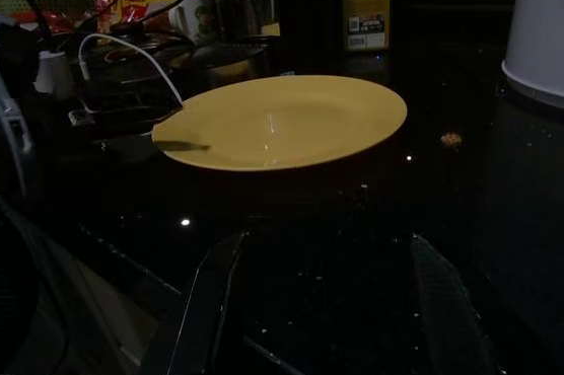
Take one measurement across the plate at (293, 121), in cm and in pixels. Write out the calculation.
Actual span ~ 20.1 cm
Opposite edges: (152, 137), (406, 109)
Apparent span = sqrt((406 - 152)**2 + (137 - 109)**2) = 256 px
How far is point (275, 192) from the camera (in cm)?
26.9
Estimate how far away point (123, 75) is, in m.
0.52
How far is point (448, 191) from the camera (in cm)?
25.4
